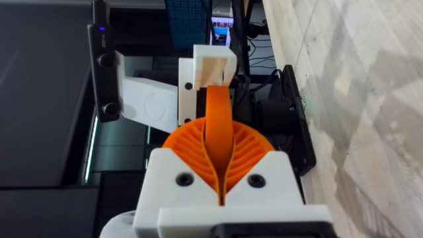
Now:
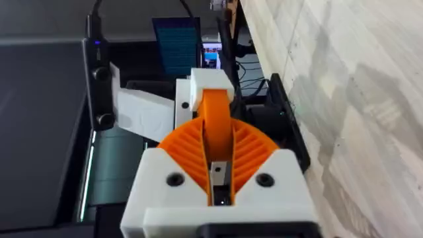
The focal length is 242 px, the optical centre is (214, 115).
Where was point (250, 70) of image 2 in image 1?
[261, 47]
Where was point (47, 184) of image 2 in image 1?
[54, 147]
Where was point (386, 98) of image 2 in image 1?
[405, 116]
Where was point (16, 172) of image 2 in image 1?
[24, 134]
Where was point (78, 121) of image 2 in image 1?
[84, 87]
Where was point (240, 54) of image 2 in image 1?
[252, 35]
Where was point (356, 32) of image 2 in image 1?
[383, 39]
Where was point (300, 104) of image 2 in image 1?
[311, 101]
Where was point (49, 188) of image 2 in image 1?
[55, 151]
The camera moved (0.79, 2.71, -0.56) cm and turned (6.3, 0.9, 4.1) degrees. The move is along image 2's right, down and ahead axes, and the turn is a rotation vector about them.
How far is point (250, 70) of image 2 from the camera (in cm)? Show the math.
Same point in image 1: (261, 47)
Lens distortion: small
Corrected for the turn = (261, 47) rotated by (-6.3, -0.9, -4.1) degrees = (252, 72)
Shift in x = 252 - 250 = 2 px, too small to triangulate
Depth by eye: about 270.4 cm
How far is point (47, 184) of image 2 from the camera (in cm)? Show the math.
Same point in image 1: (54, 147)
Lens distortion: small
Corrected for the turn = (54, 147) rotated by (-6.3, -0.9, -4.1) degrees = (48, 187)
Shift in y = 187 - 184 = 3 px, too small to triangulate
Depth by eye: about 247.2 cm
